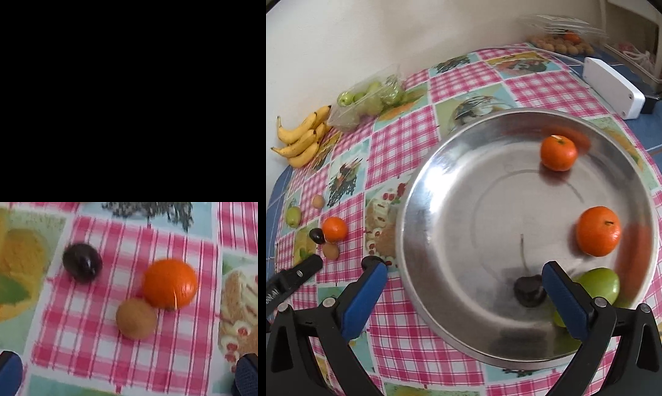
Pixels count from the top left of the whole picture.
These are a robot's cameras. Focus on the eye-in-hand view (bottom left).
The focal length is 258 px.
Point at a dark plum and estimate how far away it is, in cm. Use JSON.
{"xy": [82, 263], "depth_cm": 16.4}
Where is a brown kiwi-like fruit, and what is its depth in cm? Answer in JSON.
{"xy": [136, 318], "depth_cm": 15.3}
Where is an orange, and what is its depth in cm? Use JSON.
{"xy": [169, 283], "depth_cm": 15.4}
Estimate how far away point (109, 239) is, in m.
0.20
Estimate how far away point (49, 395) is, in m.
0.15
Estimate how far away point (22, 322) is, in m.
0.16
